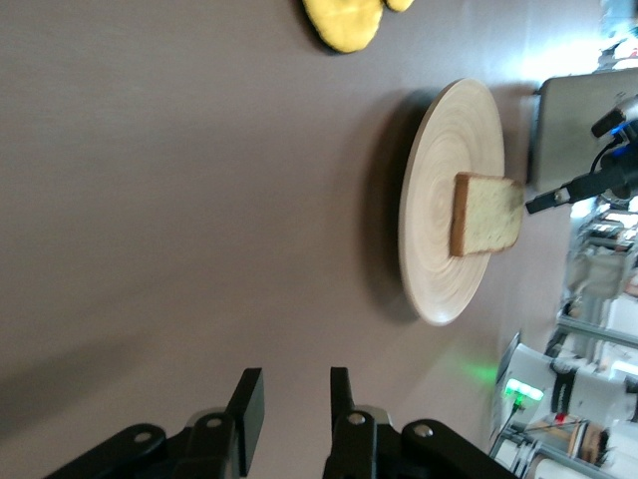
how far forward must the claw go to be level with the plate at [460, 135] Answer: Roughly 33.9 centimeters.
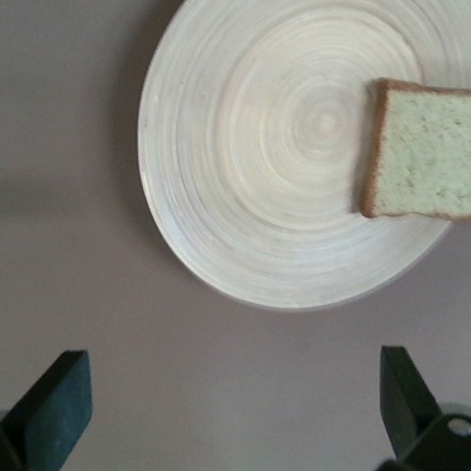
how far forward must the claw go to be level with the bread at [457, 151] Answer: Roughly 24.4 centimeters.
